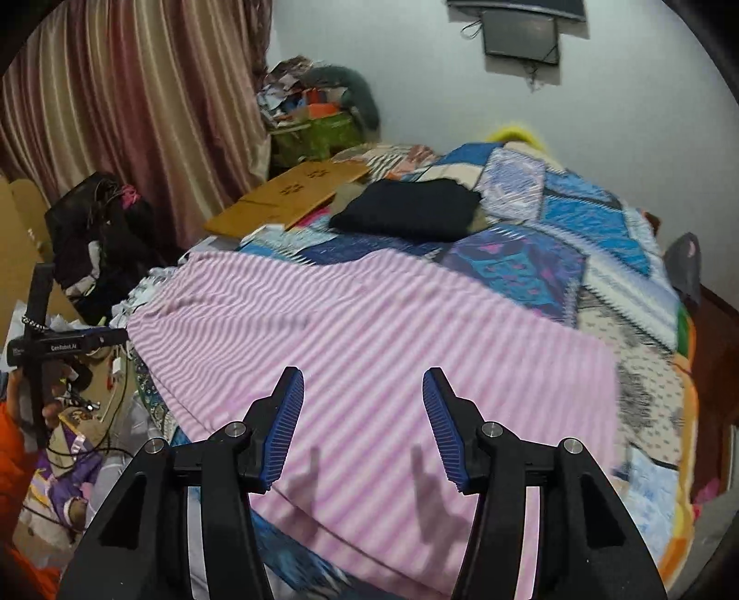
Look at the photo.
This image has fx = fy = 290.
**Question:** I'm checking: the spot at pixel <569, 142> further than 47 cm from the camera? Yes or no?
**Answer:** yes

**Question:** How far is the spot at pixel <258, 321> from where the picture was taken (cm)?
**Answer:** roughly 29.8 cm

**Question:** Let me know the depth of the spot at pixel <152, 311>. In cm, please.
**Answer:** roughly 34.1 cm

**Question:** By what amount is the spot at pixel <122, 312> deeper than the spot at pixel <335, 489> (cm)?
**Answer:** roughly 51.7 cm

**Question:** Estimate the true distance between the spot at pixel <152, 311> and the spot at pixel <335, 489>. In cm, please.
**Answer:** roughly 36.3 cm

